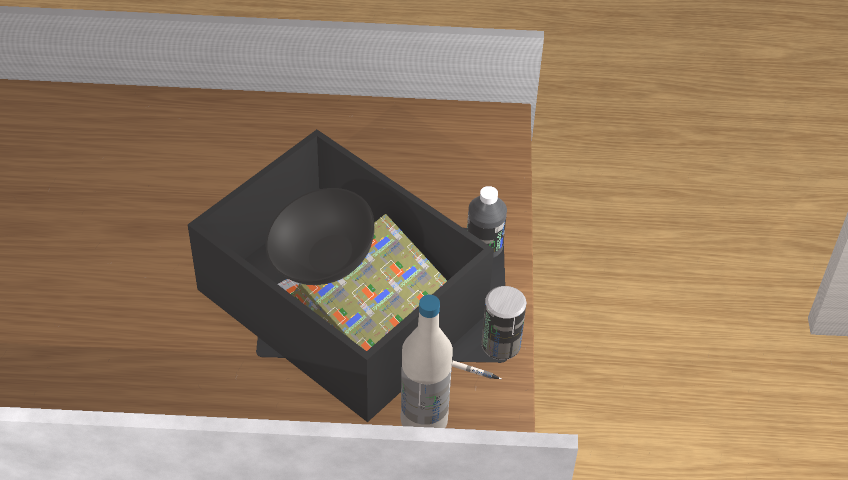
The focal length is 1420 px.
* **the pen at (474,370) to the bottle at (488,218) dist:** 0.27 meters
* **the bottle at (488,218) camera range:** 2.42 meters
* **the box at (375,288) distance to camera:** 2.33 meters
